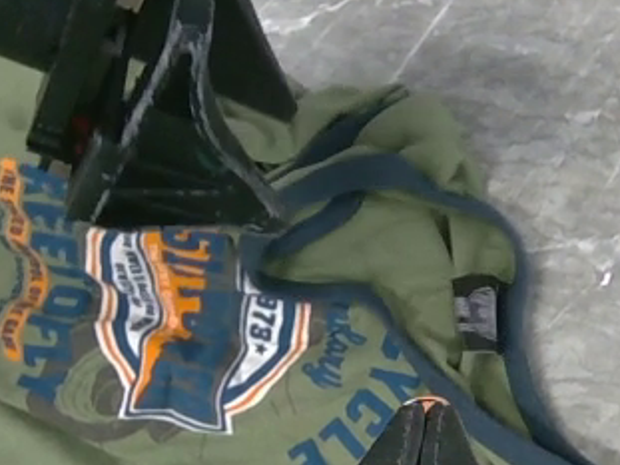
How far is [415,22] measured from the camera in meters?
0.427

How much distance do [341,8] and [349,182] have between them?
0.107 meters

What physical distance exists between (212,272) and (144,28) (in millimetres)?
164

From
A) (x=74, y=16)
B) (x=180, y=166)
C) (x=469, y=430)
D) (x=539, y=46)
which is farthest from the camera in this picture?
(x=539, y=46)

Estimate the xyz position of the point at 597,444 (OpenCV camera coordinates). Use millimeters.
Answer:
(147, 108, 378)

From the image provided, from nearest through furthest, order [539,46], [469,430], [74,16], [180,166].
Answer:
[74,16]
[180,166]
[469,430]
[539,46]

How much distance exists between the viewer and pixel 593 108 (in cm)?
39.2

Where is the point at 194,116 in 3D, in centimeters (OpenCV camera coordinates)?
(-3.6, -3.7, 27.0)

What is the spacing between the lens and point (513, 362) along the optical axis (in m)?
0.389

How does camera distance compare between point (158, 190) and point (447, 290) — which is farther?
point (447, 290)

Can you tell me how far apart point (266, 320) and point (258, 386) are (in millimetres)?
36

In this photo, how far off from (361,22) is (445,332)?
0.173 meters

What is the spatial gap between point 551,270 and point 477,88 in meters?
0.103

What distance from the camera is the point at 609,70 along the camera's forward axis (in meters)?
0.391

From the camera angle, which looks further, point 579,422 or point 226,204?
point 579,422

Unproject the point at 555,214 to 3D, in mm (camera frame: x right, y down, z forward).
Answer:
(126, -10, 395)

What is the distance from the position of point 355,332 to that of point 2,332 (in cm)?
20.5

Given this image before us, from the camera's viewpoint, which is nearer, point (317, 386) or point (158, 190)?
point (158, 190)

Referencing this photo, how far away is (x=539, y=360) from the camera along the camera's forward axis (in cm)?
39.1

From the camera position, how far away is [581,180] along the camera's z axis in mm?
391

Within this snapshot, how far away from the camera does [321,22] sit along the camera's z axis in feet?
1.458

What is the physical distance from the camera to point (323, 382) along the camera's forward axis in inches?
16.04

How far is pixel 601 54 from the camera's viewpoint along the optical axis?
1.290 ft
